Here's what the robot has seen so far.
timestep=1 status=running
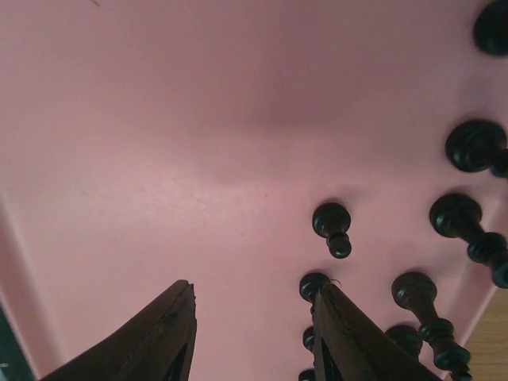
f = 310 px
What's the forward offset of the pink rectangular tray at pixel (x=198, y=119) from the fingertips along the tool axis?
About 4.3 cm.
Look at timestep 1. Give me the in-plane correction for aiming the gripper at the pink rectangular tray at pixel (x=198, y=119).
2.2 cm to the left and 4.6 cm up to line up with the pink rectangular tray at pixel (x=198, y=119).
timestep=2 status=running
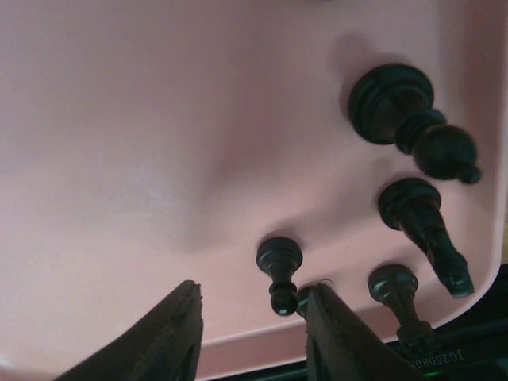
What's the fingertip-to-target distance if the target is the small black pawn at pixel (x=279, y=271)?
Close to 1.1 cm.
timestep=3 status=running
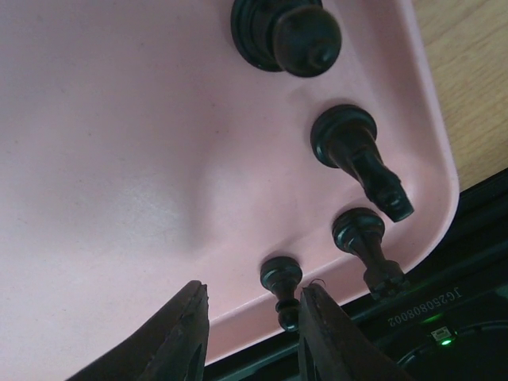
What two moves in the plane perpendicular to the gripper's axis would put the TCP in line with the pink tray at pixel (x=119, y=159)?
Needs 3.8 cm to the left and 4.3 cm up to point at the pink tray at pixel (x=119, y=159).
